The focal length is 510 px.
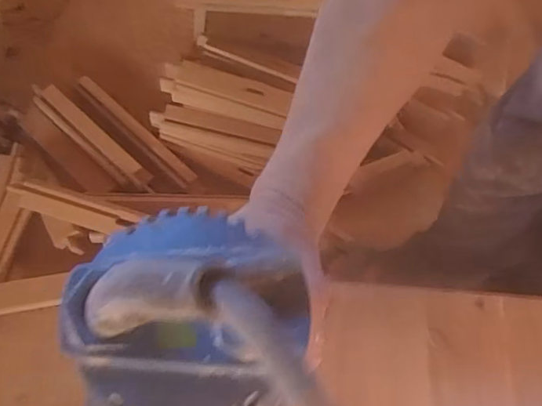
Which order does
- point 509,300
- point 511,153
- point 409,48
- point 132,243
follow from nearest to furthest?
point 132,243, point 409,48, point 509,300, point 511,153

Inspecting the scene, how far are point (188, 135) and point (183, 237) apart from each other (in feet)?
2.83

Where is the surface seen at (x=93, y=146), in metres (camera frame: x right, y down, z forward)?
(-0.347, -0.111, 0.996)

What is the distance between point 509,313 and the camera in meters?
0.36

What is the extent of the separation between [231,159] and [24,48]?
23.40 inches

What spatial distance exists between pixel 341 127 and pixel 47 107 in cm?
87.1

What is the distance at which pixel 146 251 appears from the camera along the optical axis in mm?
158

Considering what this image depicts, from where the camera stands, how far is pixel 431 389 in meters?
0.34

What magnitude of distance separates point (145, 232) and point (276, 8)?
83.9cm

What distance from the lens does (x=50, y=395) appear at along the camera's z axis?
88.3 centimetres

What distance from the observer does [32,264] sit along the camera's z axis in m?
0.95

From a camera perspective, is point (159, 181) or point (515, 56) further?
point (515, 56)

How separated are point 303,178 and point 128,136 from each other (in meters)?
0.78

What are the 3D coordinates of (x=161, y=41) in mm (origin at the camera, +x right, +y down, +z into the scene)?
(-257, -380, 1201)

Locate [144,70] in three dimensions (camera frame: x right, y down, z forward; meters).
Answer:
(-0.294, -0.308, 1.185)

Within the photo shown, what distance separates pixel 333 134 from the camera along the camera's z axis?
0.32 metres

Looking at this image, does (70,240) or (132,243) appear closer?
(132,243)

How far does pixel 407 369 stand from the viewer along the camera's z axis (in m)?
0.34

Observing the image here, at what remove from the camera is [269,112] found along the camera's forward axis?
94.2 centimetres

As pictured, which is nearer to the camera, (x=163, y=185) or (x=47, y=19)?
(x=163, y=185)

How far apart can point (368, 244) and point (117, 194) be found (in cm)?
51.7

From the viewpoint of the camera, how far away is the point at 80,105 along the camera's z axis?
1.02m

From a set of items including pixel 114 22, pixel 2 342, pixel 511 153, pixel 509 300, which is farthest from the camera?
pixel 114 22
